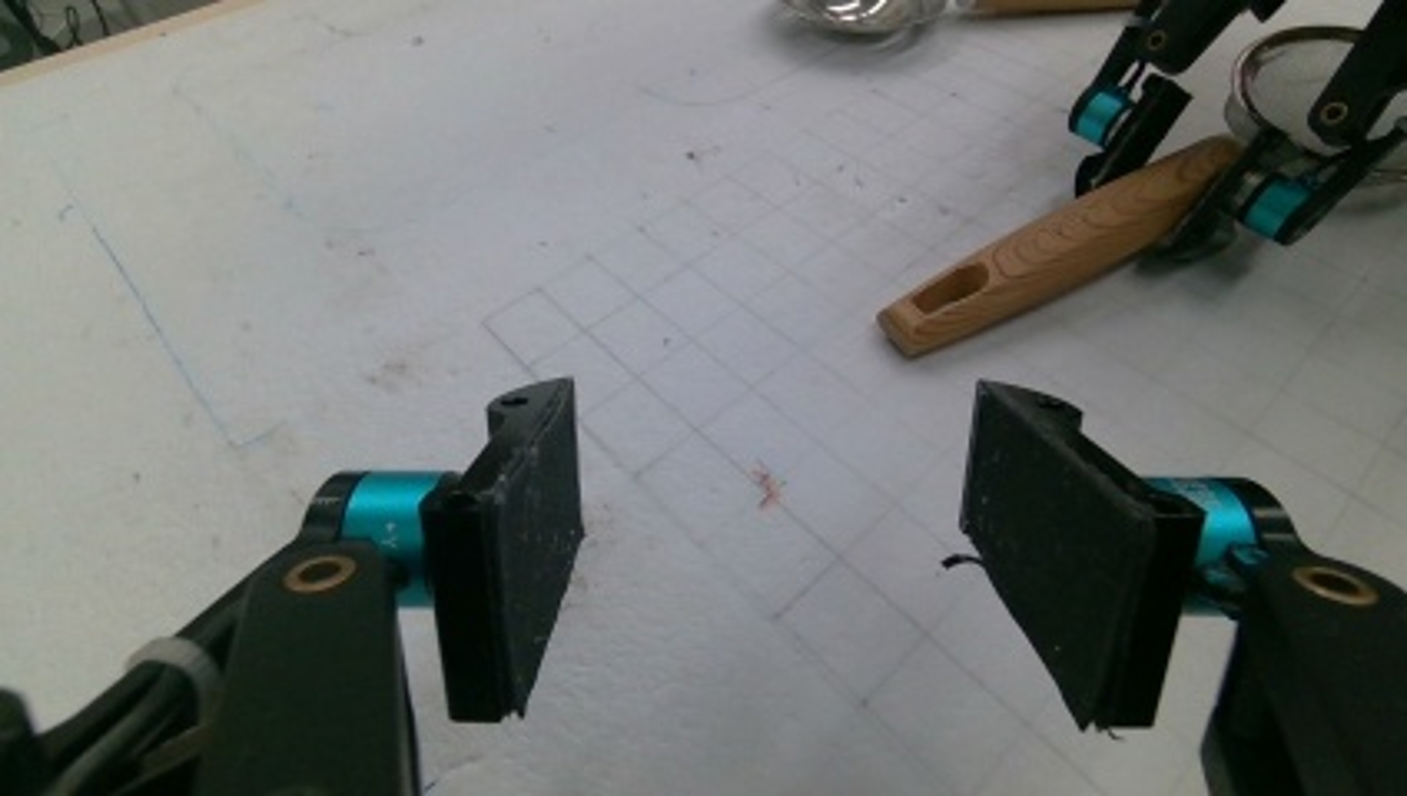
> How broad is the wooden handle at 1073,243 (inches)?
0.8 inches
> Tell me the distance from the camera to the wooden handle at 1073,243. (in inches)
7.6 inches
